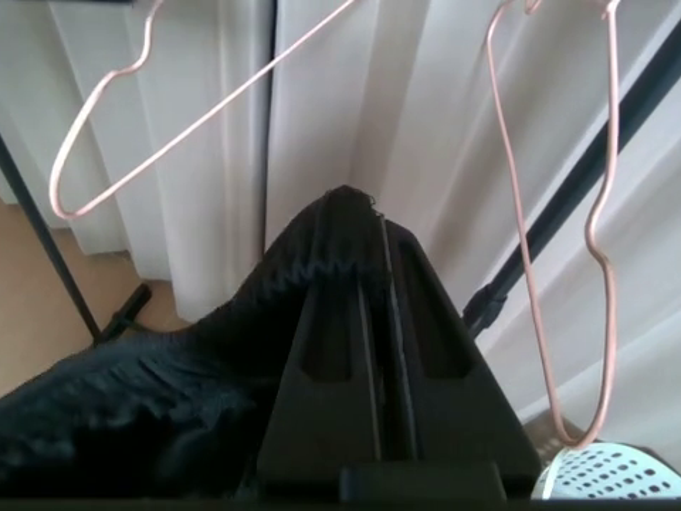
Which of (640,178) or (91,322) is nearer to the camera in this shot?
(640,178)

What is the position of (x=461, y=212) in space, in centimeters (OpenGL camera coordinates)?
(17.3, 6.2, -65.5)

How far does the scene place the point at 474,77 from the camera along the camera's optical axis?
48.7 cm

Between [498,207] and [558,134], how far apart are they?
13.8 cm

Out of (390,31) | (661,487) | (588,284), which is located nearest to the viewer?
(390,31)

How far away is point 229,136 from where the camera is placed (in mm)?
687

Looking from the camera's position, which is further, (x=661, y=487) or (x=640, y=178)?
(x=661, y=487)

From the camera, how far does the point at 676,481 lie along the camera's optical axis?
925 millimetres

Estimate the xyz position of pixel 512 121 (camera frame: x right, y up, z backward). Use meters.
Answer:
(0.193, 0.150, -0.512)

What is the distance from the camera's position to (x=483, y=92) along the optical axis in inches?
19.62

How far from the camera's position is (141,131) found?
80.3cm

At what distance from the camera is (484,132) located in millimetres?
537

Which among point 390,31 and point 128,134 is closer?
point 390,31

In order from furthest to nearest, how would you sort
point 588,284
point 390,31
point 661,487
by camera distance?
point 661,487 → point 588,284 → point 390,31

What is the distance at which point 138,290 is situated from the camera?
1198 millimetres

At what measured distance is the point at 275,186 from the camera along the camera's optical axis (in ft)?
2.480

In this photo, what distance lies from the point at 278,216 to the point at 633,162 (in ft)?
1.778

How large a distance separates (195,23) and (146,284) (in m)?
0.834

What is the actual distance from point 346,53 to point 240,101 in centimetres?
18.4

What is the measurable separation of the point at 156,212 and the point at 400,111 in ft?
2.132

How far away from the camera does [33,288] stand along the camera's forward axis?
1.173 meters

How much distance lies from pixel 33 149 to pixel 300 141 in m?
0.615

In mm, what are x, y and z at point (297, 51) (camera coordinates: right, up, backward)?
(-51, 240, -536)
